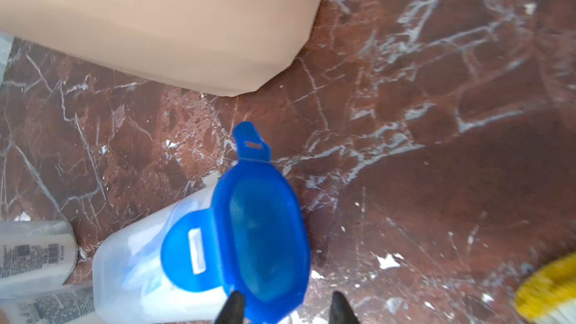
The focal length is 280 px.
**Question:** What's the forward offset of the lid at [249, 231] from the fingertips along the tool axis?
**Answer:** 5.3cm.

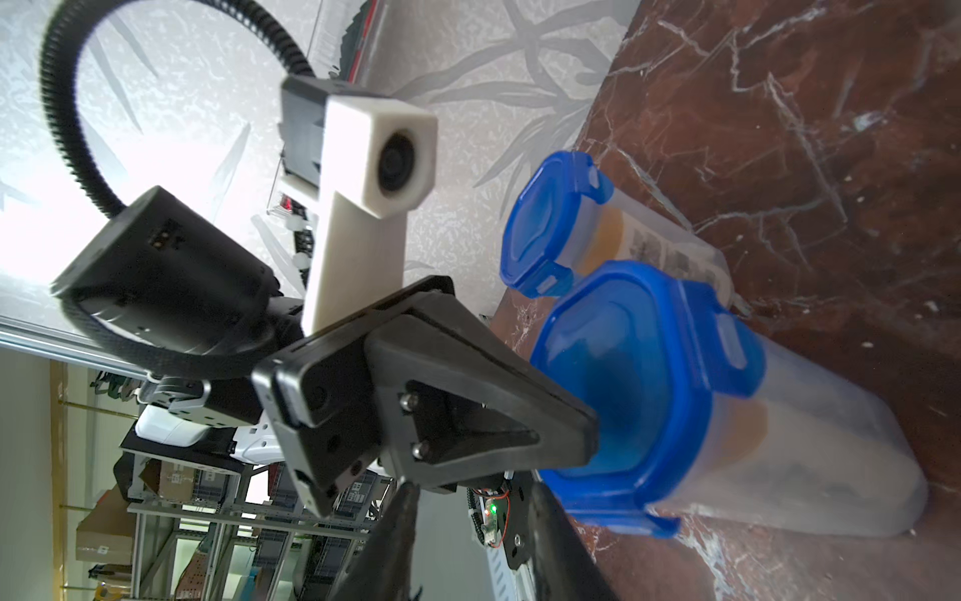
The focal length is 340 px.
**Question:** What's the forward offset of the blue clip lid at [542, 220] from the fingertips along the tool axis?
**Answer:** 14.5cm.

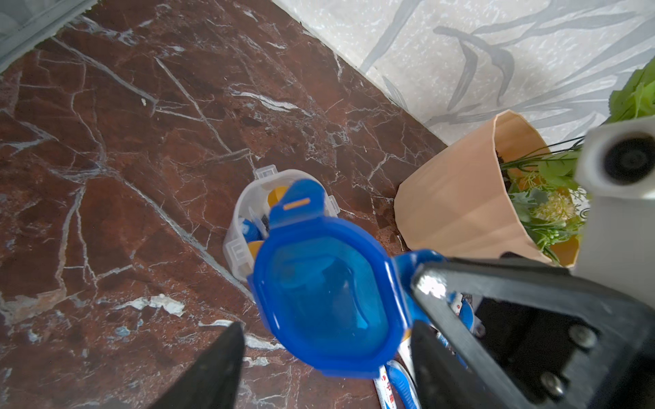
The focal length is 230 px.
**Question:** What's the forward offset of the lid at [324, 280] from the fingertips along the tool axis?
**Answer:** 1.8cm.

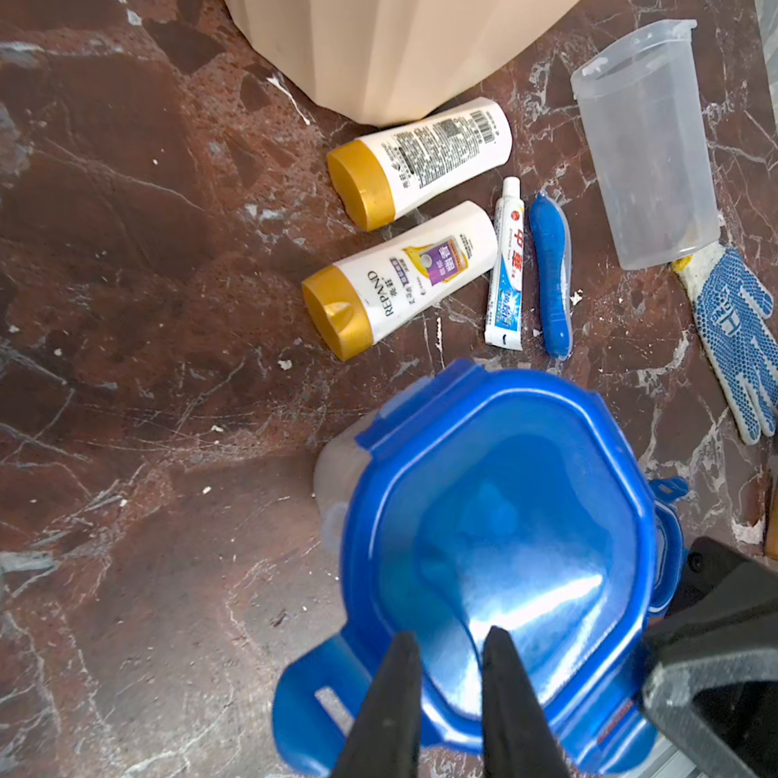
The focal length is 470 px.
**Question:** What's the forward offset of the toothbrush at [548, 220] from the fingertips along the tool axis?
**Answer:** 27.6cm.

